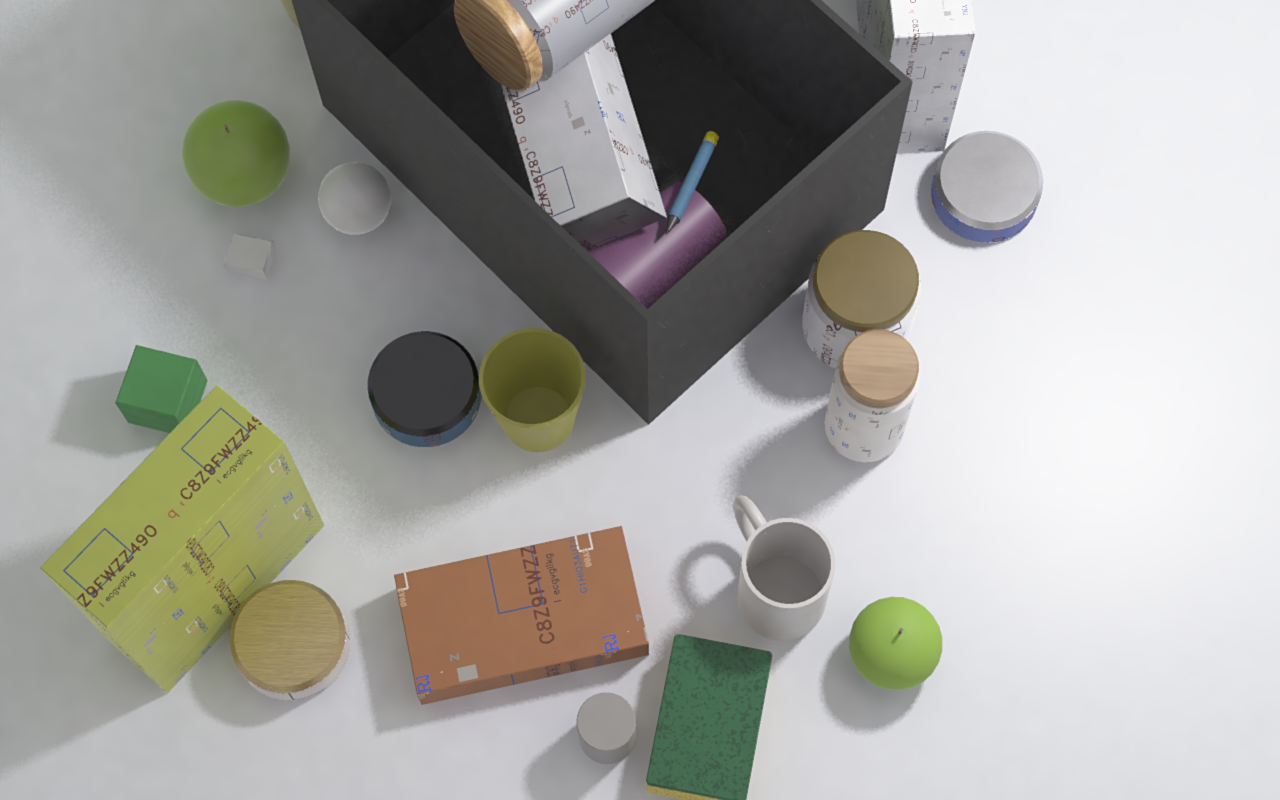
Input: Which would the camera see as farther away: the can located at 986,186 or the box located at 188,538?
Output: The can.
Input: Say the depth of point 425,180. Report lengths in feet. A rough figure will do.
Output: 6 feet.
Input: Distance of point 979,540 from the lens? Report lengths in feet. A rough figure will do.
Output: 6 feet.
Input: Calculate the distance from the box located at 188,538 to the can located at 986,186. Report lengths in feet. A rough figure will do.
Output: 2 feet.
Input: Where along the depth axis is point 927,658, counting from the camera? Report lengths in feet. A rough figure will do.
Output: 5 feet.
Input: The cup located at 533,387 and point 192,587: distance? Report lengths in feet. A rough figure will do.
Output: 1 foot.
